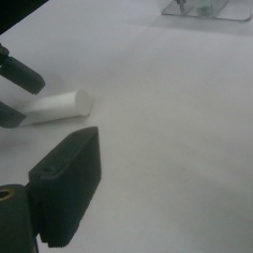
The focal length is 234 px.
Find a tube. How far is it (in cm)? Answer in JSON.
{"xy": [58, 107], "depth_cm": 22.9}
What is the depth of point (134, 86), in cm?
24.6
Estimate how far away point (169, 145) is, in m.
0.189
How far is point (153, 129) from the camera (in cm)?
20.4
